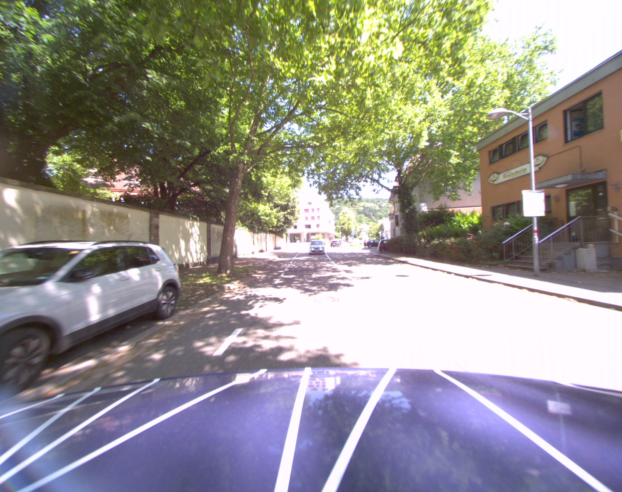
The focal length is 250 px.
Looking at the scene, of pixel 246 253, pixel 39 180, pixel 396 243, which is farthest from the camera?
pixel 246 253

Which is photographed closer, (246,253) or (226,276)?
(226,276)

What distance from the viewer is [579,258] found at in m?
9.14

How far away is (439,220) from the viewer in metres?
22.7

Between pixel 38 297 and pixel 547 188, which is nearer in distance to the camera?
pixel 38 297

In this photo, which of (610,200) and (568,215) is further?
(568,215)

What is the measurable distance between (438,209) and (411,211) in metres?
4.38

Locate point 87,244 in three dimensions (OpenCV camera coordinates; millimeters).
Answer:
(-6863, -53, 7631)

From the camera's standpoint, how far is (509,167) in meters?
13.8

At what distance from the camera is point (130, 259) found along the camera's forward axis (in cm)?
438

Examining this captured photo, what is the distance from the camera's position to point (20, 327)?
8.46 feet

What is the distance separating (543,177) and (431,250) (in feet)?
20.8

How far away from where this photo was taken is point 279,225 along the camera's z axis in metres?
35.3

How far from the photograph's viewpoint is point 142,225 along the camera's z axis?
33.1 ft

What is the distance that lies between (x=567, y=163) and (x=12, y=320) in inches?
655

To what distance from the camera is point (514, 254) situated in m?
10.9

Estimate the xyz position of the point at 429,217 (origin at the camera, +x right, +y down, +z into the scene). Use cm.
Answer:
(1115, -272, 2392)

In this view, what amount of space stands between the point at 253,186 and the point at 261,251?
1498cm

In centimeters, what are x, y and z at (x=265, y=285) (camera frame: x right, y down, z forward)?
(-175, 151, 960)

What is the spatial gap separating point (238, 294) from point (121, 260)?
4267 millimetres

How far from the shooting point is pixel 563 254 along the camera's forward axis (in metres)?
9.53

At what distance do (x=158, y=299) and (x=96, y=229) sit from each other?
5152 millimetres

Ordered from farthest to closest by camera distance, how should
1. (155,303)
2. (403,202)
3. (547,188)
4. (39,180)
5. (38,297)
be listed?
(403,202) → (547,188) → (39,180) → (155,303) → (38,297)
